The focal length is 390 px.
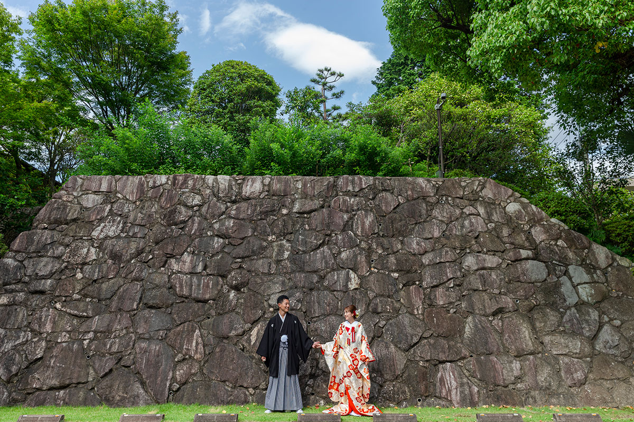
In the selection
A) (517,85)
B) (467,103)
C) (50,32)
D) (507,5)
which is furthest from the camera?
(467,103)

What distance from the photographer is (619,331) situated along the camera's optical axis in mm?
5613

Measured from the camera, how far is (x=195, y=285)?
5840 mm

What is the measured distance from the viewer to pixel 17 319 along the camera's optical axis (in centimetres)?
557

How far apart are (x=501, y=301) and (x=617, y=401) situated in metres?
1.86

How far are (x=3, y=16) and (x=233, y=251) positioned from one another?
9672mm

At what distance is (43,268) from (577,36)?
337 inches

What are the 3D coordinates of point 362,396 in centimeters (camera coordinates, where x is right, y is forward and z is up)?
(59, 501, -240)

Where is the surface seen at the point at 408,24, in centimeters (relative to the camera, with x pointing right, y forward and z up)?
(203, 862, 415)

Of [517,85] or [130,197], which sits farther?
[517,85]

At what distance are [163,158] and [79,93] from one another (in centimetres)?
831

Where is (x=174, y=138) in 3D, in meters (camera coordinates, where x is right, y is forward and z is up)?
(-2.72, 7.41, 1.39)

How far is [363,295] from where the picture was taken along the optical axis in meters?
5.81

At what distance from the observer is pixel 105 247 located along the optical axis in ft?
19.7

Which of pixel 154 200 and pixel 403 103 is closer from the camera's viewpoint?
pixel 154 200

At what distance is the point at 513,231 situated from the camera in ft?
20.2

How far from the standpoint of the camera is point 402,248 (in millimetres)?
6094

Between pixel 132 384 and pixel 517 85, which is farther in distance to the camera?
pixel 517 85

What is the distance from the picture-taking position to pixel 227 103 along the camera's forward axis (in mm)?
15242

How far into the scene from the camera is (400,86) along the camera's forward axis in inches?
797

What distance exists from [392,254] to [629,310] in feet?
11.6

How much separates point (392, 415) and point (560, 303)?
322 centimetres

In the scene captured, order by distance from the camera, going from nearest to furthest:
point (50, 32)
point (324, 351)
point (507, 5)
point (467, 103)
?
point (324, 351), point (507, 5), point (50, 32), point (467, 103)
